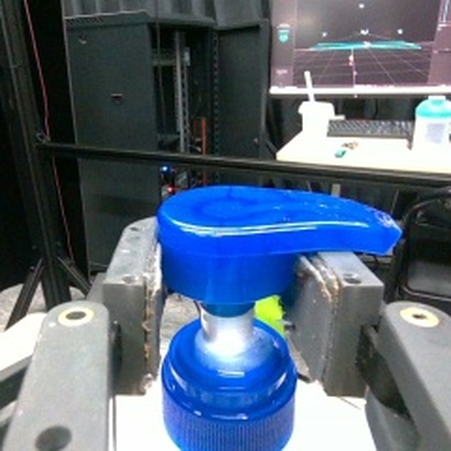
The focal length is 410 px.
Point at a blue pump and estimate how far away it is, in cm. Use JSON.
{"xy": [220, 399], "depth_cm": 9.0}
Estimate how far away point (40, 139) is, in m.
1.425
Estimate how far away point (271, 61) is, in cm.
148.4
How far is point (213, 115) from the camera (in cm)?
194.3
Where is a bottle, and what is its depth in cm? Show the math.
Location: (435, 111)
Endpoints: (430, 149), (436, 97)
Span in the image = √((436 − 430)² + (149 − 97)²) = 52 px
Physical span ≈ 13.3 cm
Depth = focal length × physical span / span in the image = 410 × 13.3 / 52 = 104.9 cm
